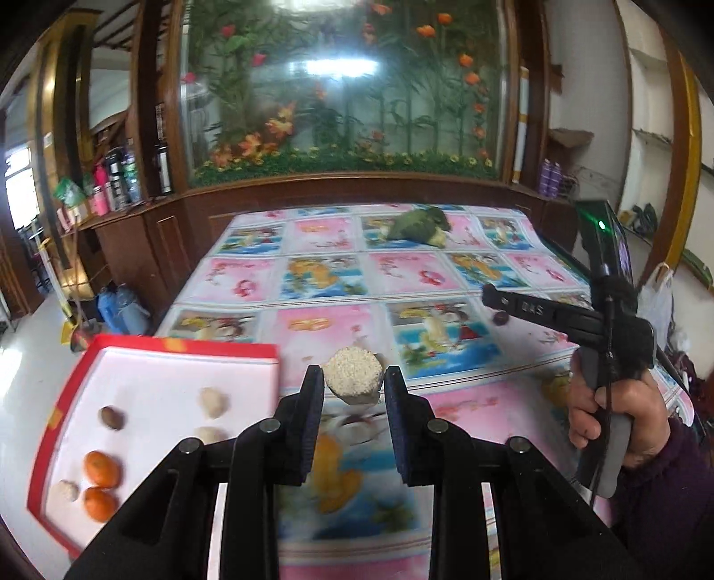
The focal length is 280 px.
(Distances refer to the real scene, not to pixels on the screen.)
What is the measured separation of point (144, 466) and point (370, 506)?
196 mm

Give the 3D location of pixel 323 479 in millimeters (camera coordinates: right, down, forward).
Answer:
(-24, 139, 183)

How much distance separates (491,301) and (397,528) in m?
0.214

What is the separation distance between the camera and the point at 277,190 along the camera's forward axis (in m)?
1.205

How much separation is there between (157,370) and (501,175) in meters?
1.684

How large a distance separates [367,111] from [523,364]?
4.346ft

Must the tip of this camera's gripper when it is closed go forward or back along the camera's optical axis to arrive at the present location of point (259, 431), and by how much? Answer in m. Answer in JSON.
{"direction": "back", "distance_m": 0.056}

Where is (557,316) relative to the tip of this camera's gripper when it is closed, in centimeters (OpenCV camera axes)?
(13.1, -2.5, 1.1)

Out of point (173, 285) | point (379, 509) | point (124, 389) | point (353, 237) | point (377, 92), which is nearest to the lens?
point (379, 509)

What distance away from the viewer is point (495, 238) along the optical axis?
22.55 inches

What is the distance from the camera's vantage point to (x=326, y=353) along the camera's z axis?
297 millimetres

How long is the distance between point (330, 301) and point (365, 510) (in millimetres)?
264

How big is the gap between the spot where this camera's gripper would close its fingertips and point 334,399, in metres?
0.133

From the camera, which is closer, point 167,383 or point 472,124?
point 167,383

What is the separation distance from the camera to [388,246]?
517mm

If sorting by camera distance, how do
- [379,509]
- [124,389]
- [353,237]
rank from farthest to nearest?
[353,237], [124,389], [379,509]

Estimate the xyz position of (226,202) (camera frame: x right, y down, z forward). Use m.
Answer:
(-0.637, -0.496, 1.208)

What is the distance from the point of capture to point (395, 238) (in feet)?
1.757

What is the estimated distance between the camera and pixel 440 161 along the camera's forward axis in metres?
1.283

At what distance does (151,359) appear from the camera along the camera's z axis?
25.4cm

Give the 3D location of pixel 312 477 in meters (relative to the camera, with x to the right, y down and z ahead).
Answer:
(-0.033, 0.139, 0.184)

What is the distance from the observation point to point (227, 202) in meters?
1.208

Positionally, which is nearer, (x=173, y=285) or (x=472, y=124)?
(x=472, y=124)

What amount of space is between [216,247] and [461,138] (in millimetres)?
1374

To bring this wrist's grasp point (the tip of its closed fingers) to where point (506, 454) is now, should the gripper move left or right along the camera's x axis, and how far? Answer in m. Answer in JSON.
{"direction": "right", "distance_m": 0.046}

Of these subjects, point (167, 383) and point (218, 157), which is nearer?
point (167, 383)

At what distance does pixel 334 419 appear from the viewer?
0.754 feet
